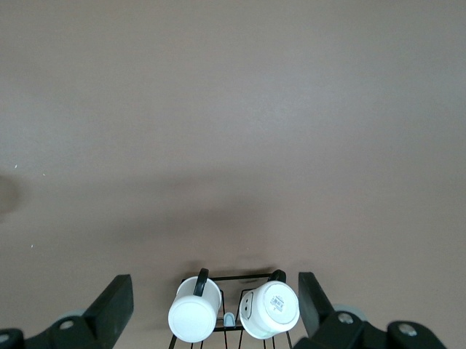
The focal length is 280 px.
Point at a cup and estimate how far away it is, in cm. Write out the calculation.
Position in the image: (194, 308)
Edge pixels: (174, 299), (218, 310)
Span in pixels = sqrt((218 - 174)^2 + (310 - 299)^2) = 45 px
Actual span: about 8.5 cm
Distance = focal length * actual span / span in pixels = 280 * 8.5 / 45 = 52.9 cm
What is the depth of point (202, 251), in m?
0.640
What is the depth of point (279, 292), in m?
0.521
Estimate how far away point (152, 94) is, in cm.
58.9
